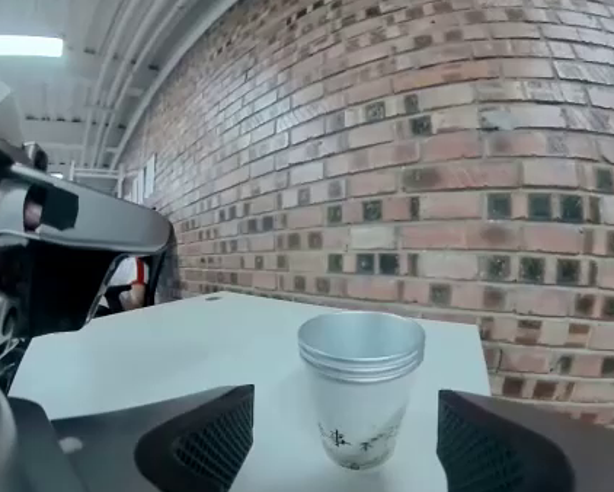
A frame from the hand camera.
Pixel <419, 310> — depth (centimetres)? The camera is 39.2 cm from pixel <419, 310>.
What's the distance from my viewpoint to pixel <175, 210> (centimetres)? The camera is 111.5 cm from pixel <175, 210>.
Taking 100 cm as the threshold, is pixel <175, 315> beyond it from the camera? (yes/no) no
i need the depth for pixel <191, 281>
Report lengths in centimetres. About 101.2 cm from the camera.
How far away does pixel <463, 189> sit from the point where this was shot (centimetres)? 34.6 cm from the camera.
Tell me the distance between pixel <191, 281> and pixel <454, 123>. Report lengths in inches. About 44.8 in, straight-line.
